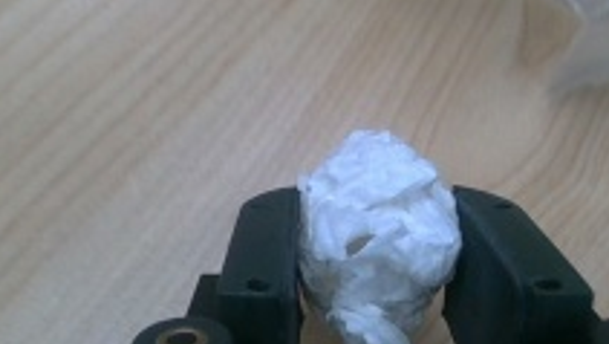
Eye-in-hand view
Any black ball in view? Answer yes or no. No
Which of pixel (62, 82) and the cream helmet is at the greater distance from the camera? I don't see a cream helmet.
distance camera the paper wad Looks like 88 millimetres.
